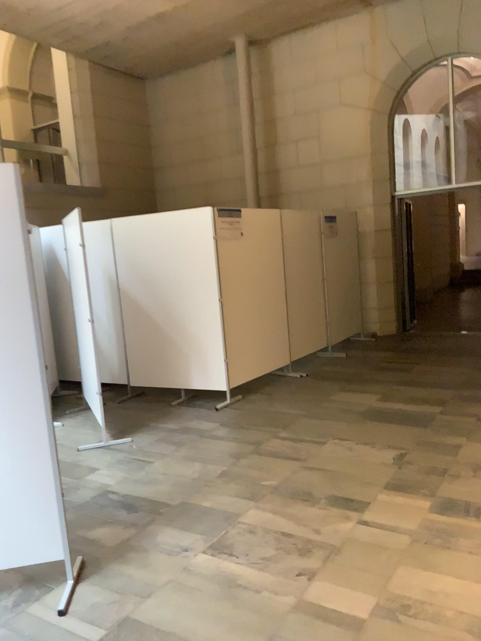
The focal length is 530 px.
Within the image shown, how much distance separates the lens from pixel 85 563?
2.64 meters

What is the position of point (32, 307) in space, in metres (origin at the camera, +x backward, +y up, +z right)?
(-2.34, 0.05, -0.92)

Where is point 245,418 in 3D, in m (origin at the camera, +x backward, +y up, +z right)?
(-4.79, -0.89, 0.04)

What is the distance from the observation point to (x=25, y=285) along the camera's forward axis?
2330mm

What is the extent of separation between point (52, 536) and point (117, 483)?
3.61 ft

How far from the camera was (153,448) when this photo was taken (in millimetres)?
4195

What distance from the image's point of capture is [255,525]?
2.87 meters

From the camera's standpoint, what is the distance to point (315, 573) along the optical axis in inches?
95.2

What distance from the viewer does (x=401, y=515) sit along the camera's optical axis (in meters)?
2.86

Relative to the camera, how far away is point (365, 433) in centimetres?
412

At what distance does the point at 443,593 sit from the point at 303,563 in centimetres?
62

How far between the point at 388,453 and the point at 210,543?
1.54 meters

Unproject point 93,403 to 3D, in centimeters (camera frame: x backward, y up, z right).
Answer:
(-425, -67, -119)

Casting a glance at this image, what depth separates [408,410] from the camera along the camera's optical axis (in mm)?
4555

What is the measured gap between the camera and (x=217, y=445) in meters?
4.14

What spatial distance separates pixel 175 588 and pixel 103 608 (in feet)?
1.04
